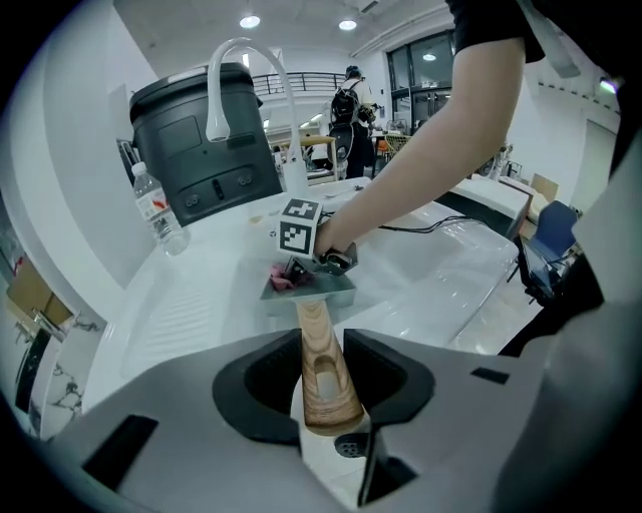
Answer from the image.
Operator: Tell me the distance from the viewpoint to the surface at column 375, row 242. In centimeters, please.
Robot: 37.7 cm
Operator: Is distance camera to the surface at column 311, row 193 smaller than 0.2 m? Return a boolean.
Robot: false
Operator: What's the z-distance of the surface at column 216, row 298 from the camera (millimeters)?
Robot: 230 mm
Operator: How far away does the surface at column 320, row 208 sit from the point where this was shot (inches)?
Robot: 9.7 in
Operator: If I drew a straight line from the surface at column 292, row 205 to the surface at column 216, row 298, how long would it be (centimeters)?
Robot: 20.9 cm
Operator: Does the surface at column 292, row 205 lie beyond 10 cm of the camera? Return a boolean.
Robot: true
